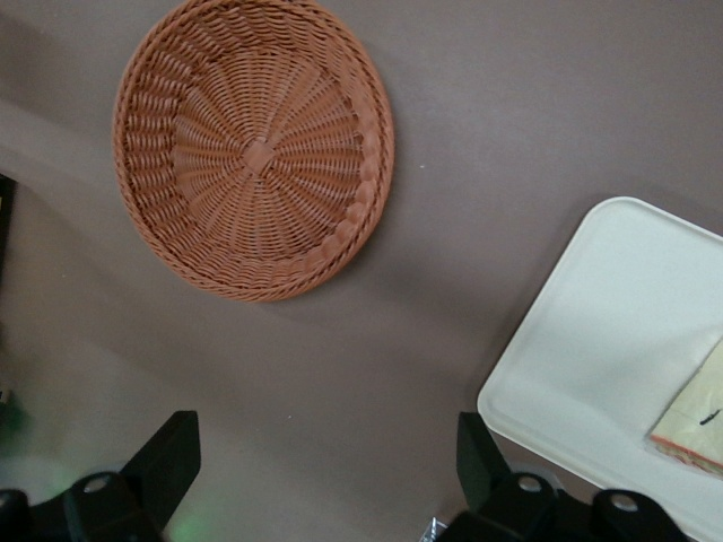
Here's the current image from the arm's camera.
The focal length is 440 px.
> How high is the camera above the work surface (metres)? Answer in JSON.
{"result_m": 0.449}
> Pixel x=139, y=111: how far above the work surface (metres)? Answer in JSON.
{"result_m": 0.044}
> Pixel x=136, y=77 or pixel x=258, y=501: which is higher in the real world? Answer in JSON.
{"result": "pixel x=136, y=77"}
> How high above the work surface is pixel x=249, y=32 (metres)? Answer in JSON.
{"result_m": 0.025}
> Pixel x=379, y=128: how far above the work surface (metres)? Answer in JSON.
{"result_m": 0.052}
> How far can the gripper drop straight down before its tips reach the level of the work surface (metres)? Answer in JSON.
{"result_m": 0.306}
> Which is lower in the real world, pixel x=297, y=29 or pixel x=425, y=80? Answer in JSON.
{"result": "pixel x=425, y=80"}
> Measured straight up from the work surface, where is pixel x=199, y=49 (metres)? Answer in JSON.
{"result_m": 0.028}
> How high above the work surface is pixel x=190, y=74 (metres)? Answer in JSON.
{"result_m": 0.016}
